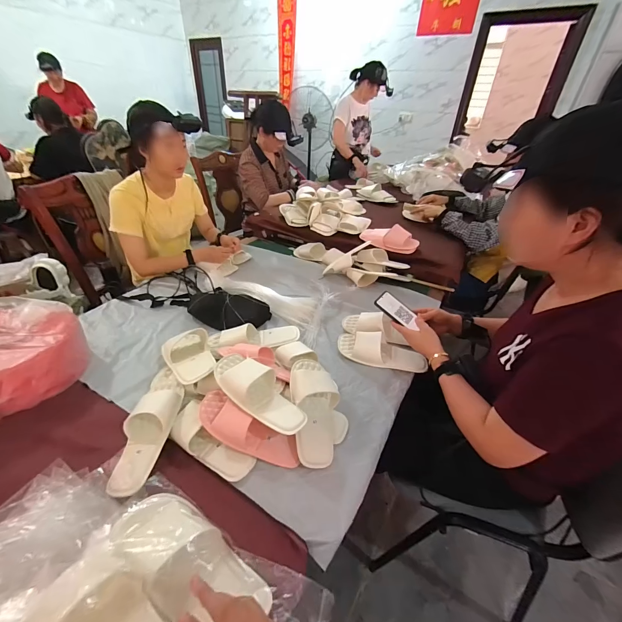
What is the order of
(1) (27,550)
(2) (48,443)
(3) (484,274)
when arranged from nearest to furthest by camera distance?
(1) (27,550), (2) (48,443), (3) (484,274)

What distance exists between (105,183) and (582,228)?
5.214 ft

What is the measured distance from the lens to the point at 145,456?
573 mm

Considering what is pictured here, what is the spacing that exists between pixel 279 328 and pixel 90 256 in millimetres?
989

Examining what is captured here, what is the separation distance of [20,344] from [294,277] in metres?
0.805

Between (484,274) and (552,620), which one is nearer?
(552,620)

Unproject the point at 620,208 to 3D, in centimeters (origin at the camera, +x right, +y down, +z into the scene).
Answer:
(45.6, -15.1, 44.2)

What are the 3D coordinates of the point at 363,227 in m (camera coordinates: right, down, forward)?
(0.225, -0.359, 1.286)

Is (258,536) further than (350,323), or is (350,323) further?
(350,323)

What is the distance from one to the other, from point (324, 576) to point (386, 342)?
0.710m

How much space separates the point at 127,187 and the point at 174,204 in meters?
0.172

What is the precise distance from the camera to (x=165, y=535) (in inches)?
17.34

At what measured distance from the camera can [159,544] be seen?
429 mm

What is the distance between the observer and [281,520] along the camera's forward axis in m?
0.519

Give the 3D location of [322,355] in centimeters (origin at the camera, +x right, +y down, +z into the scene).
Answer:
(3.2, 12.1, 81.5)

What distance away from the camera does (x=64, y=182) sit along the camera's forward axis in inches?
46.23

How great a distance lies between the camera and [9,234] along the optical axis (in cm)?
181.9

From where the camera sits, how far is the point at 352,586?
34.82 inches

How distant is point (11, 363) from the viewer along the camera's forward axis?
0.614 metres

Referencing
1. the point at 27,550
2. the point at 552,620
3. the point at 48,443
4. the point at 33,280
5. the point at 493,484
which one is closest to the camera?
the point at 27,550

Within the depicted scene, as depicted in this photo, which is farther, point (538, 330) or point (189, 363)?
point (189, 363)

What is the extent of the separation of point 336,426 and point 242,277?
2.335 feet

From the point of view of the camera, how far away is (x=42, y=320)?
705 millimetres
